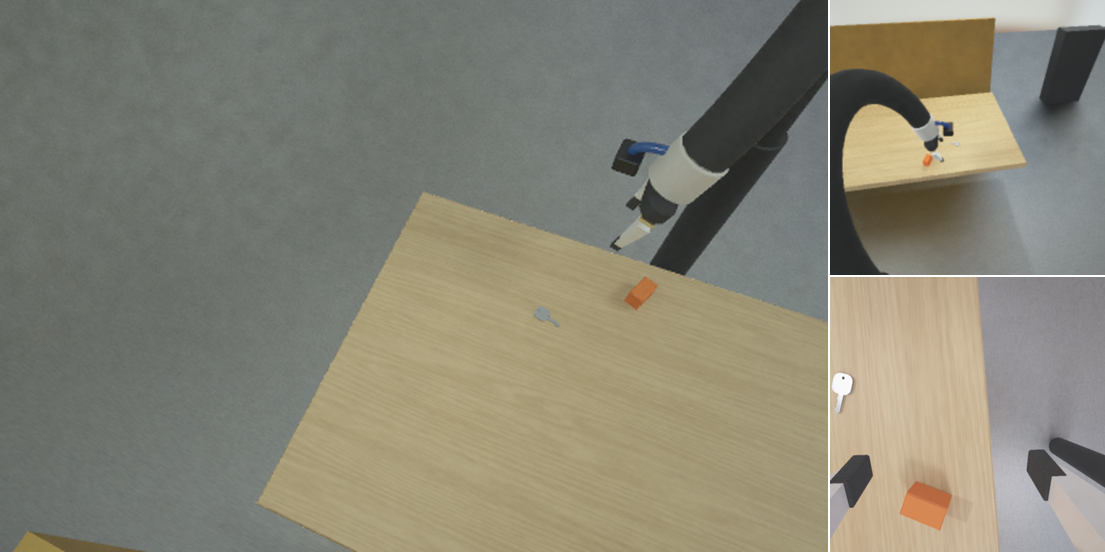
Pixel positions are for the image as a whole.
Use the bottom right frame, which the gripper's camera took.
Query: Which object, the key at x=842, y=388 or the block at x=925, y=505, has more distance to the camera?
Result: The key
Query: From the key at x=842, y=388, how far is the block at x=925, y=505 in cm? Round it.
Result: 16 cm
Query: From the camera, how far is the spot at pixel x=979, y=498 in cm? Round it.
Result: 22 cm
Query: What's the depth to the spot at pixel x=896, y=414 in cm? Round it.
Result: 22 cm
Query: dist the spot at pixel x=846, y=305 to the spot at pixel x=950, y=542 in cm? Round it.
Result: 29 cm
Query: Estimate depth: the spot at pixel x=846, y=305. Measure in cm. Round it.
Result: 22 cm
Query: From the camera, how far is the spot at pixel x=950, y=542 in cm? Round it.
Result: 22 cm
